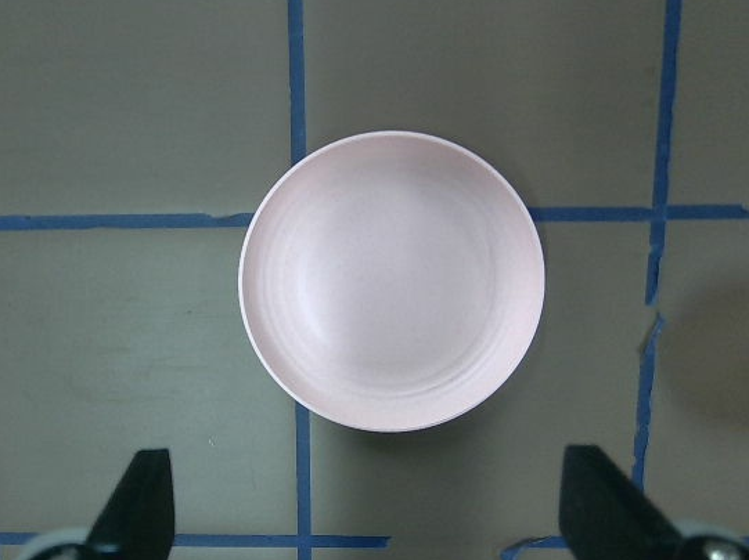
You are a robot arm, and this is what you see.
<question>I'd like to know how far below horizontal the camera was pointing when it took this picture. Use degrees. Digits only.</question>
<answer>83</answer>
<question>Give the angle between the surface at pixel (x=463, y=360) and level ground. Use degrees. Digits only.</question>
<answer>21</answer>
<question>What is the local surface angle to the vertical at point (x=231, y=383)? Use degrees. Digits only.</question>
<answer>90</answer>
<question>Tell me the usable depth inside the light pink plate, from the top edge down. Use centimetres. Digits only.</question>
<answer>2.3</answer>
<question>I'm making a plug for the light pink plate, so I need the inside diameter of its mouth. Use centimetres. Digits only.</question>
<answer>18.7</answer>
